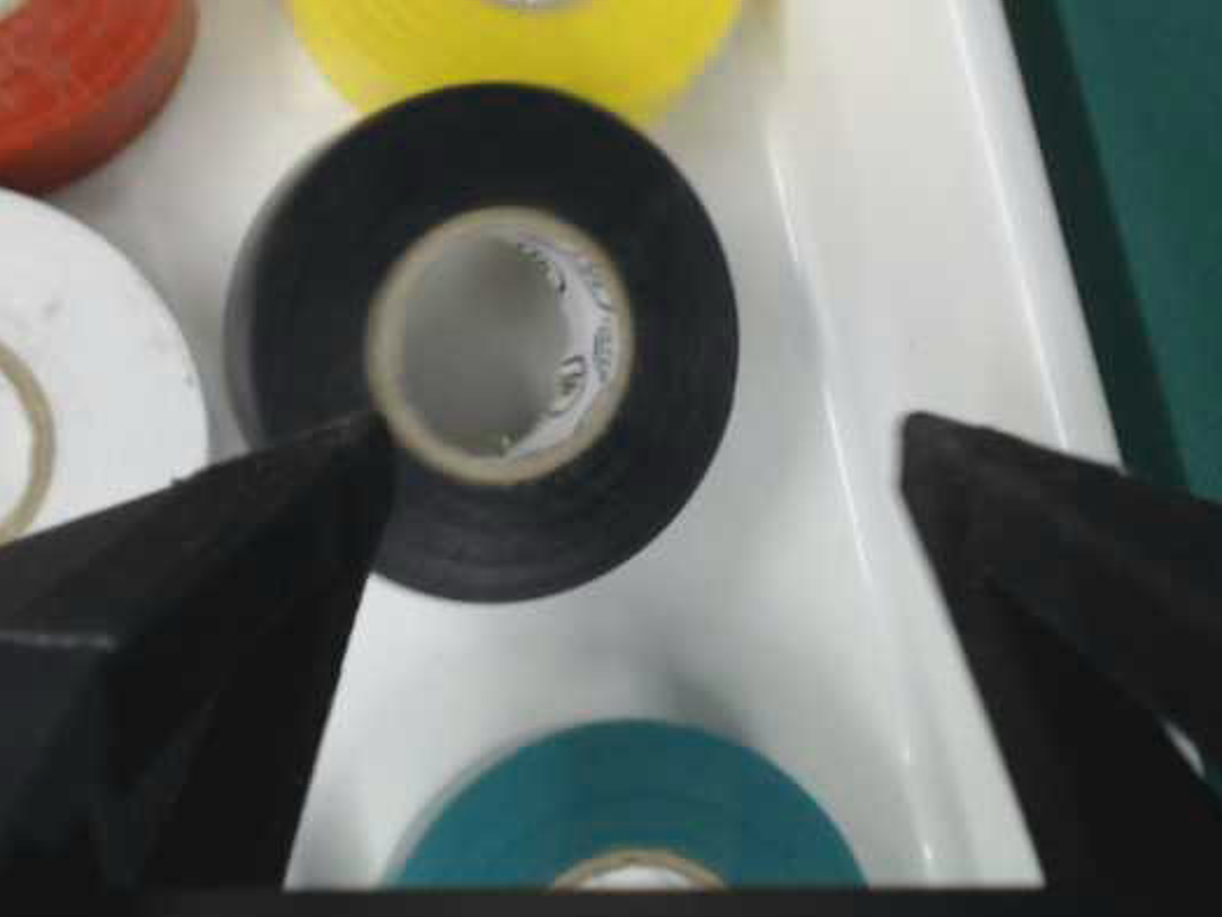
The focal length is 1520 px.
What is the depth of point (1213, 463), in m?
0.258
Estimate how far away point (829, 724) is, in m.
0.234
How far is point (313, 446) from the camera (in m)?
0.137
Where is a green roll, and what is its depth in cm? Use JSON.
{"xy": [628, 817], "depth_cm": 20.8}
